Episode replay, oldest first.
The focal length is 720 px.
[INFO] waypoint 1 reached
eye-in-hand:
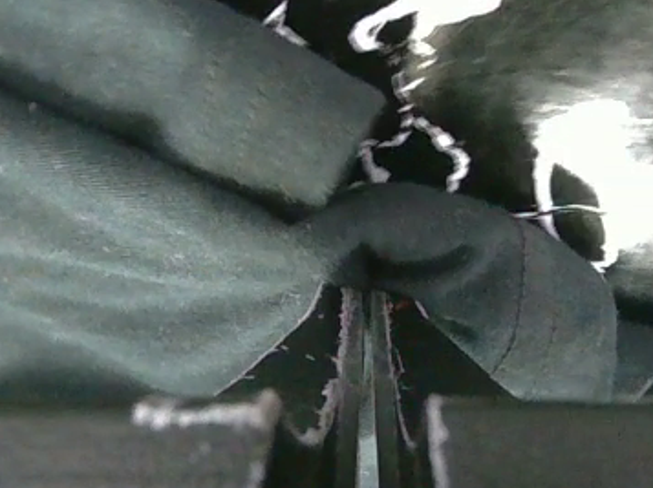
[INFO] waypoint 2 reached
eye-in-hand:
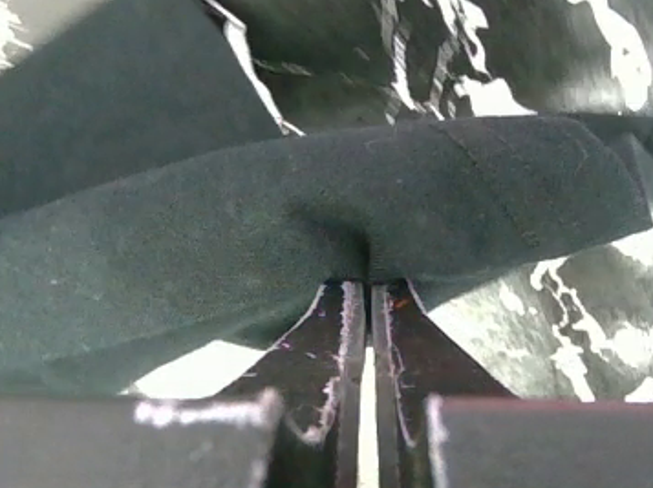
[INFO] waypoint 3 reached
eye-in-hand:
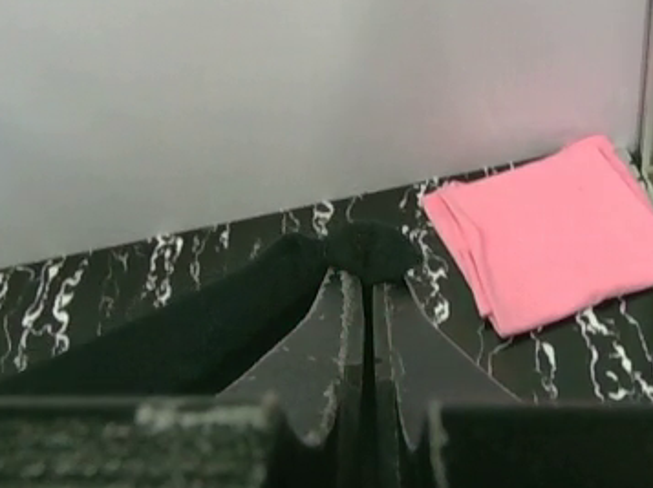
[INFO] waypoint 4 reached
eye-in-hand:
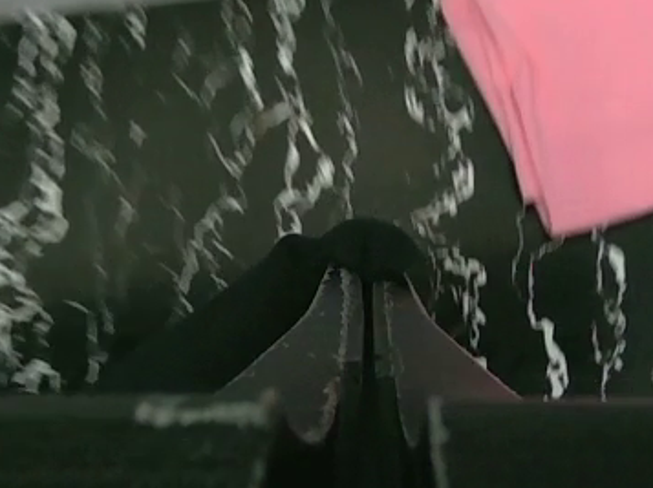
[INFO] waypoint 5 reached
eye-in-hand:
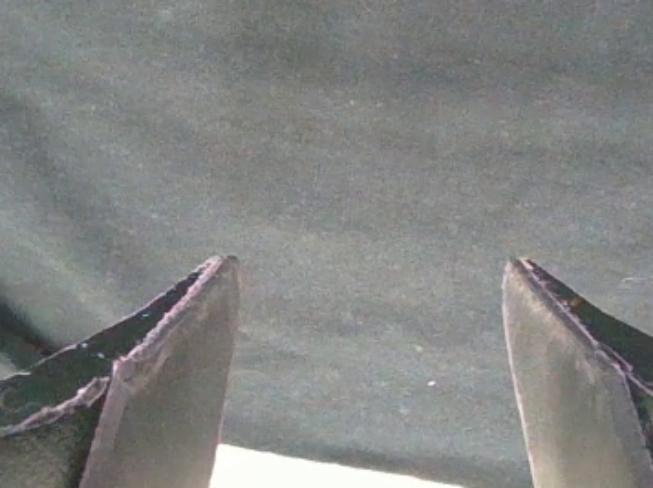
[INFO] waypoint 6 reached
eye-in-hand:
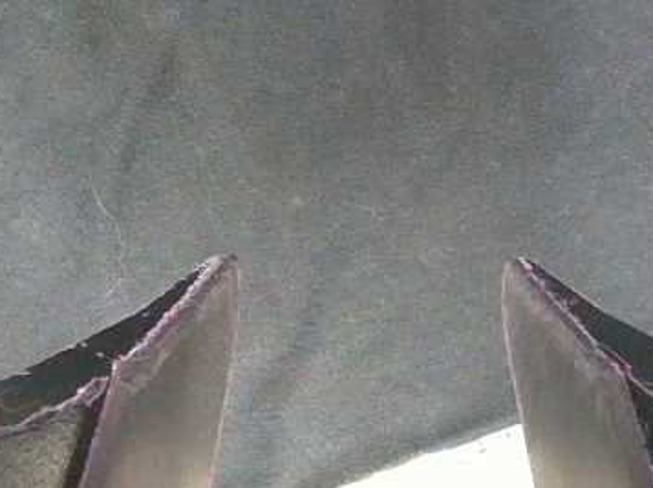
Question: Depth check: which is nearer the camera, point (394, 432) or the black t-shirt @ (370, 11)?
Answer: black t-shirt @ (370, 11)

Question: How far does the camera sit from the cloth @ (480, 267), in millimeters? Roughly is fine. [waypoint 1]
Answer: 119

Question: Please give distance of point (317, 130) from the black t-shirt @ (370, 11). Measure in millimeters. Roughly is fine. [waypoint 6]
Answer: 30

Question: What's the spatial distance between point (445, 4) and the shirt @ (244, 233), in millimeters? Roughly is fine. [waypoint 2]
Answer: 140

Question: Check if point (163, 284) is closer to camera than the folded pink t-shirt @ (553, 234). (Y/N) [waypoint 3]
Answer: N

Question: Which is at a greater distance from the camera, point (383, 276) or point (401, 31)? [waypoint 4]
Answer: point (401, 31)

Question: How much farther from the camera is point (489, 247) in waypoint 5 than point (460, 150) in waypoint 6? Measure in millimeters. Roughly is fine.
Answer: 34

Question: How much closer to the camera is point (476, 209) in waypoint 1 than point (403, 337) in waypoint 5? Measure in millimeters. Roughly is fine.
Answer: 105

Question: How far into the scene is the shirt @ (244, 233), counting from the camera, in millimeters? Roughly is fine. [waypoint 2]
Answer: 207

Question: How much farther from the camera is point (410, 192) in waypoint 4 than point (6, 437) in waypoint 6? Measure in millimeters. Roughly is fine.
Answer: 475

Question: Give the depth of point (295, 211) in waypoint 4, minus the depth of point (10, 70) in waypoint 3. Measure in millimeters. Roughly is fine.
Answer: -223

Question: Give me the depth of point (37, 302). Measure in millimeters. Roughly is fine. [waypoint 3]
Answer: 962

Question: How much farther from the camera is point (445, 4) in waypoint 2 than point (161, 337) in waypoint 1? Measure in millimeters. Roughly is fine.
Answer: 122

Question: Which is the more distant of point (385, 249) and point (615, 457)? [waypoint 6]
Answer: point (385, 249)

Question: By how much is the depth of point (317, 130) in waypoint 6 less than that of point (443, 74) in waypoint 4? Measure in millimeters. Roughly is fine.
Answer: 399

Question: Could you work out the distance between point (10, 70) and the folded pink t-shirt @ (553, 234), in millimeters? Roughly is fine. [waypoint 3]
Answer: 621

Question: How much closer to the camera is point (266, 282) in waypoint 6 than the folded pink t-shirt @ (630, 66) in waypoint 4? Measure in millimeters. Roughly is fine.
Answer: 339

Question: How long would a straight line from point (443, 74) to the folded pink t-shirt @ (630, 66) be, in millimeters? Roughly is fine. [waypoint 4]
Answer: 145

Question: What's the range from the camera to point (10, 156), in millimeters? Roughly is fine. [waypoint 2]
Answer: 332

